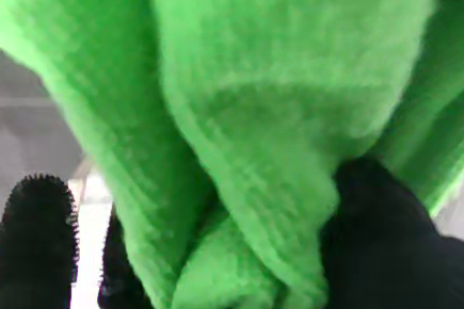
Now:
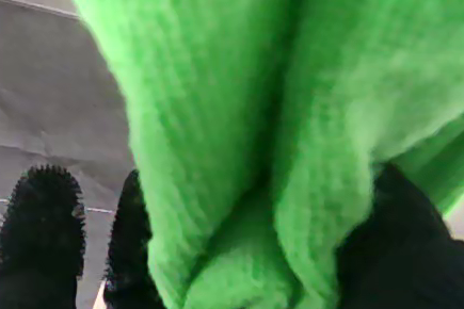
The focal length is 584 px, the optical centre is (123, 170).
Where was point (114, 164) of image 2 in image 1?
hidden
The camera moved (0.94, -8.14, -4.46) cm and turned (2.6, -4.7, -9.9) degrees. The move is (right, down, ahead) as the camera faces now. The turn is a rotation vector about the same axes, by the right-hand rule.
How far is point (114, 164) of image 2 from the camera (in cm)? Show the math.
Match in image 1: hidden, so can't triangulate
Depth ≈ 53.9 cm
